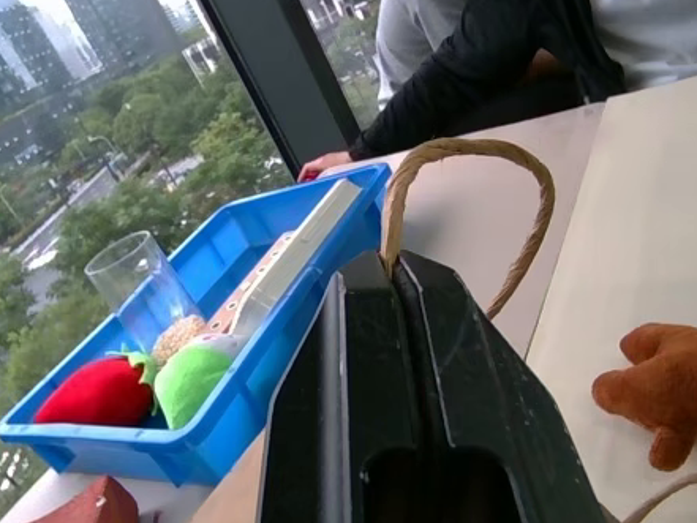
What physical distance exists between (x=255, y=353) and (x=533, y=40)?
65.4cm

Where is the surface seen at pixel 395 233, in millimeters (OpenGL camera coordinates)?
(7, 4, -96)

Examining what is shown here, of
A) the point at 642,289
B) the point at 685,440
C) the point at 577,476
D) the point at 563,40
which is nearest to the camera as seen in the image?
the point at 577,476

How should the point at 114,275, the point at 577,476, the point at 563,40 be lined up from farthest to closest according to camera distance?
the point at 563,40, the point at 114,275, the point at 577,476

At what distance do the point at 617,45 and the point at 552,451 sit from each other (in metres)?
0.89

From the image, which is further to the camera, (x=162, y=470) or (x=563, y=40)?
(x=563, y=40)

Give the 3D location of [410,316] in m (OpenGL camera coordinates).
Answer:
(0.008, -0.007, -0.077)

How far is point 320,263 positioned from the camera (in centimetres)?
48.6

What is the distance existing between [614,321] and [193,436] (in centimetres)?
25.7

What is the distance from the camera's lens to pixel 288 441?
6.3cm

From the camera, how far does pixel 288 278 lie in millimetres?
468

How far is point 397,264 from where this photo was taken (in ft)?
0.29

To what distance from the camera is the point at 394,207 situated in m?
0.10

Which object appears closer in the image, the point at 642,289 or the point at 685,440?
the point at 685,440

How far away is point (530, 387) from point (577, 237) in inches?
15.55

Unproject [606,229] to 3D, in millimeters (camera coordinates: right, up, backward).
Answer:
(177, 22, -430)

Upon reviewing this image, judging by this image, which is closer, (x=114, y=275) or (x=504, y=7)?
(x=114, y=275)

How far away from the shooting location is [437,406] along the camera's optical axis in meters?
0.06

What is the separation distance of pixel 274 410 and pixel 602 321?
332mm

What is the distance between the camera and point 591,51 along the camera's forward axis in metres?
0.83

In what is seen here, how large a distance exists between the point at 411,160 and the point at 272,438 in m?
0.06

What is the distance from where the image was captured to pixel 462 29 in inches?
35.39

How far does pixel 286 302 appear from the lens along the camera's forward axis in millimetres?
450
